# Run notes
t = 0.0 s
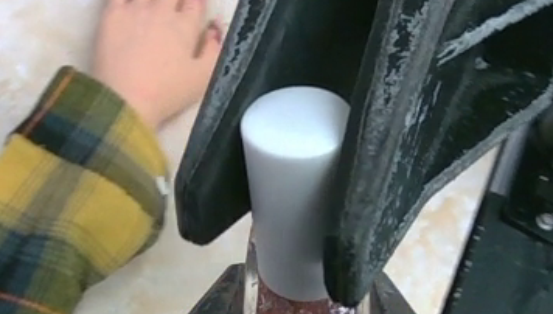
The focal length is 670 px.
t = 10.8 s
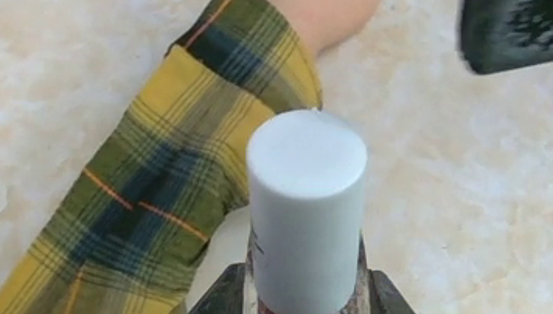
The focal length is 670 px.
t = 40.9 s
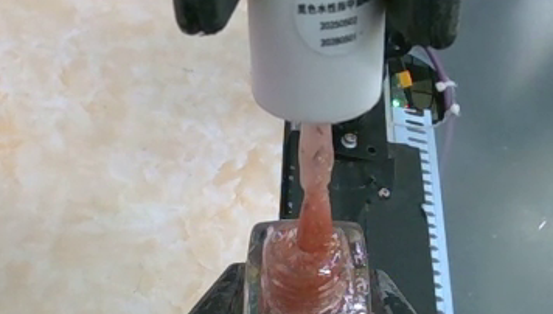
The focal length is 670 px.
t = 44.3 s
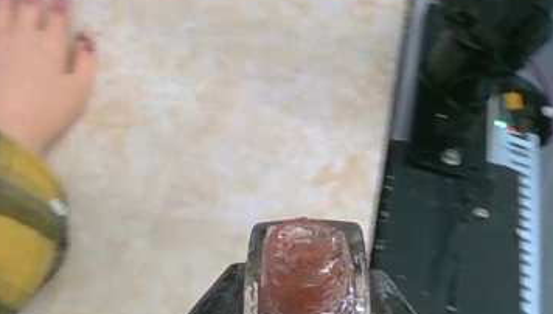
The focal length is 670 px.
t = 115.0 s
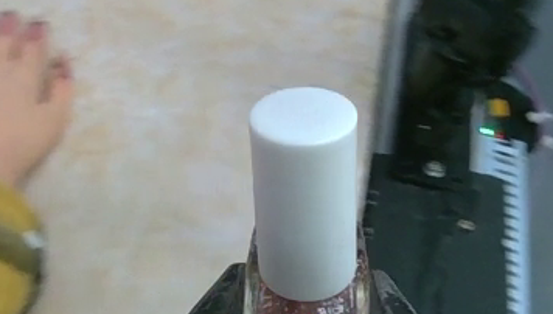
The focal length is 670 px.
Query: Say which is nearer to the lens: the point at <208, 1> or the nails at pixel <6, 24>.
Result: the nails at pixel <6, 24>
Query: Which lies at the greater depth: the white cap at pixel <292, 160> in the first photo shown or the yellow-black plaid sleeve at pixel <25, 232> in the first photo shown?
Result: the yellow-black plaid sleeve
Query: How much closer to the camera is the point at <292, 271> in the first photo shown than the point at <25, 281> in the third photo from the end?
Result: 12.8 inches
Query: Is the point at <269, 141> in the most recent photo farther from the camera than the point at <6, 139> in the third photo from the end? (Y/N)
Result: N
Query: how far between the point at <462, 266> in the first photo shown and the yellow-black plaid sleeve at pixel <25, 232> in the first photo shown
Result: approximately 12.0 inches
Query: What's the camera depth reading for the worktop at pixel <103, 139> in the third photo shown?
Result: approximately 19.9 inches
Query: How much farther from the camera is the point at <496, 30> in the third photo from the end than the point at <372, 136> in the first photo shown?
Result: 24.7 inches
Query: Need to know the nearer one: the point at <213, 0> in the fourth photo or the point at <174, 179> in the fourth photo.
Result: the point at <174, 179> in the fourth photo
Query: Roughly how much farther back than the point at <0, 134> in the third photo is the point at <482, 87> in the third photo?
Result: approximately 6.4 inches
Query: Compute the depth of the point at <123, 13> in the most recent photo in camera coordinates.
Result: approximately 23.1 inches
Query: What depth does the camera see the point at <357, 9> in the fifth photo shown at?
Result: approximately 25.5 inches
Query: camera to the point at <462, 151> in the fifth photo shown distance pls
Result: approximately 21.8 inches
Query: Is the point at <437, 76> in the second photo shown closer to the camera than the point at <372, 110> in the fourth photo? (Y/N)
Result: Y
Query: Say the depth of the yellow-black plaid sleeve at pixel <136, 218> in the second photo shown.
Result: approximately 13.4 inches
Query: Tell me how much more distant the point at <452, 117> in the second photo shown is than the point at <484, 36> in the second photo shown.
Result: approximately 15.3 inches
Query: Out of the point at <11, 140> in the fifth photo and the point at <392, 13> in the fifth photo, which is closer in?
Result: the point at <11, 140> in the fifth photo
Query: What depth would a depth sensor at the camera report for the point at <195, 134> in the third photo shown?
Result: approximately 20.9 inches
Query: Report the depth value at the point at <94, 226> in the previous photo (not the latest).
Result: approximately 17.7 inches
